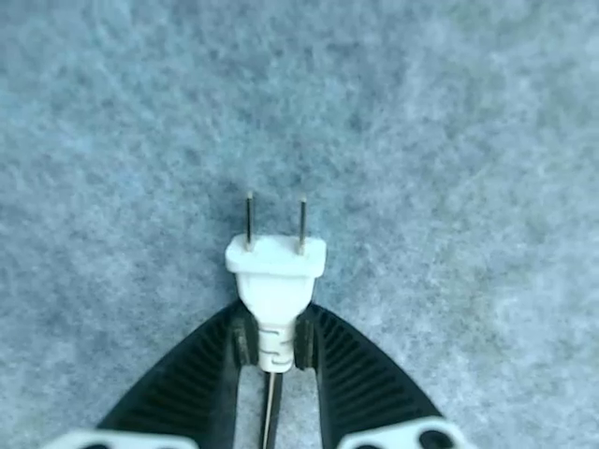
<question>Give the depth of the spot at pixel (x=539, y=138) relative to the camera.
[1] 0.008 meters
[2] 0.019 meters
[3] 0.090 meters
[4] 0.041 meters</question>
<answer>[3] 0.090 meters</answer>
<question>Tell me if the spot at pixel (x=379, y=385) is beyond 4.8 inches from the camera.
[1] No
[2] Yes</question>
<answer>[1] No</answer>
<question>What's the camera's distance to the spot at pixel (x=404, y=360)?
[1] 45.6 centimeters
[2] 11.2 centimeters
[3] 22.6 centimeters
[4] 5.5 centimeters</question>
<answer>[2] 11.2 centimeters</answer>
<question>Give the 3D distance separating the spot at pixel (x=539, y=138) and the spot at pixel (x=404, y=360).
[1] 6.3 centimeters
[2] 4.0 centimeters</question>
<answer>[1] 6.3 centimeters</answer>
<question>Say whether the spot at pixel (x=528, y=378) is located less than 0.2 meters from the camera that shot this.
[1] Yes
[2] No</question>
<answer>[1] Yes</answer>
